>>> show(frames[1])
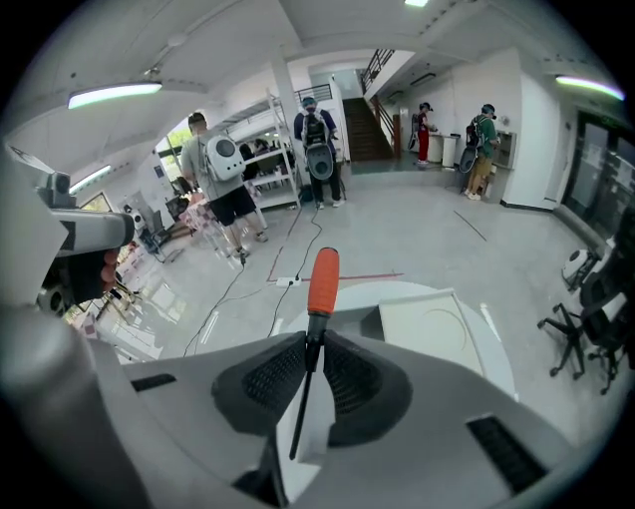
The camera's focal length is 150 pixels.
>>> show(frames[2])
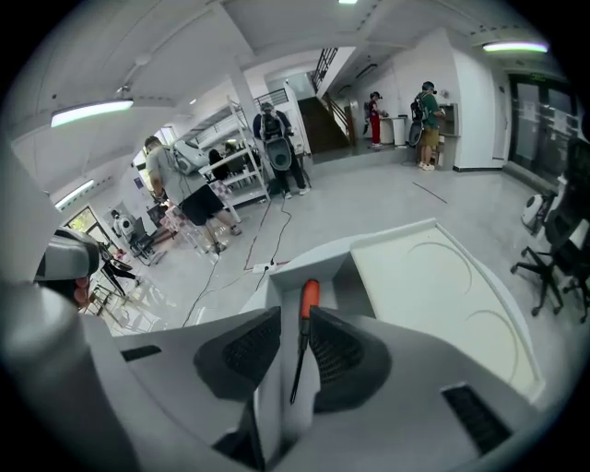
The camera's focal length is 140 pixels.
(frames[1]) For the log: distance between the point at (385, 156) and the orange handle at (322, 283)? 4.79 m
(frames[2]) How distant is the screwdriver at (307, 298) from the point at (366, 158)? 3.09 m
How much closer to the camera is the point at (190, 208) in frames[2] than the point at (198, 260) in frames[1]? 0.67 m
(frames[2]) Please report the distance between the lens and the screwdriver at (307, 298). 0.19 m
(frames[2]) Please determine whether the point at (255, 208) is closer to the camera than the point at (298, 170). no
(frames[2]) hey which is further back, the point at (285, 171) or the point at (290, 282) the point at (285, 171)
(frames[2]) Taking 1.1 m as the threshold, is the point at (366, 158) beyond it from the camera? yes
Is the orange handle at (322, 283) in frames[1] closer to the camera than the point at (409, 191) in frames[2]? yes
